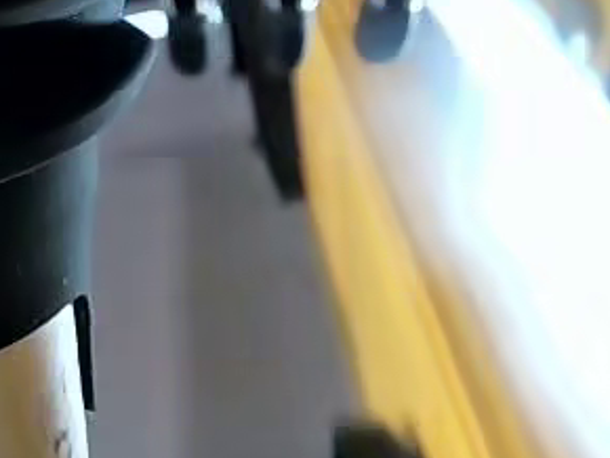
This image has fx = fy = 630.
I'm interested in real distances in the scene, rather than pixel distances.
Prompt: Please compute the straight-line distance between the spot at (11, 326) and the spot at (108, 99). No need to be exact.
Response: 1 inch.

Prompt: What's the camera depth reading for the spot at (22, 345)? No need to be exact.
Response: 3 inches.

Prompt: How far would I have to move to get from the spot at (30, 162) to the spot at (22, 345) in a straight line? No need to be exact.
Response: 1 inch.

